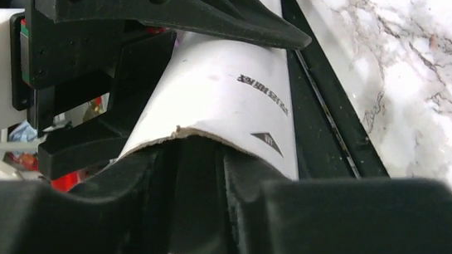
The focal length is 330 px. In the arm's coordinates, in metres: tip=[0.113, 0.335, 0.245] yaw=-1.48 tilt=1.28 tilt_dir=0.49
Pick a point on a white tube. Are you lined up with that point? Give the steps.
White tube: pixel (223, 90)
Going straight down, the gripper lands at: (408, 131)
Error right in the image ≈ 0.036 m (measured in the arm's xy plane; from this camera angle, the point appears left of the landing spot)
Error up in the image ≈ 0.008 m
Image right, in the arm's axes = (cos(yaw), sin(yaw)) = (cos(-1.48), sin(-1.48)) = (0.091, -0.996)
Image up, in the arm's axes = (-sin(yaw), cos(yaw)) = (0.996, 0.091)
Move = error right × image right + error up × image up = 0.036 × (0.091, -0.996) + 0.008 × (0.996, 0.091) = (0.011, -0.035) m
Target = tip + move = (0.113, 0.335) + (0.011, -0.035) = (0.124, 0.300) m
Distance to move = √(0.011² + (-0.035)²) = 0.037 m
Lined up (within 0.02 m)? 0.037 ≥ 0.02, so no
